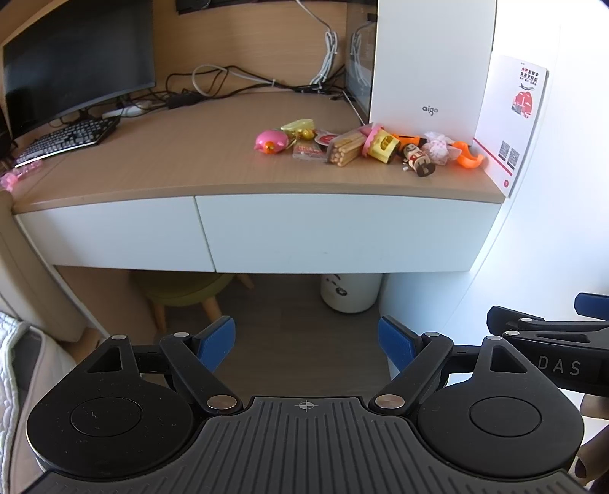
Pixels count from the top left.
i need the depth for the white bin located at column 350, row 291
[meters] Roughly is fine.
Depth: 1.06 meters.
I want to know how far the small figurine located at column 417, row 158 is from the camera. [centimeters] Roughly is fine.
Its depth is about 38 centimeters.
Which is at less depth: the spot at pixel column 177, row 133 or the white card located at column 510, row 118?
The nearer one is the white card located at column 510, row 118.
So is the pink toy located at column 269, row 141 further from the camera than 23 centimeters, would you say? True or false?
true
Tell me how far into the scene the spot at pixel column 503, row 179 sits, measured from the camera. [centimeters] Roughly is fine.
Maybe 36 centimeters.
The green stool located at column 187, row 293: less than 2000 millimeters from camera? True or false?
true
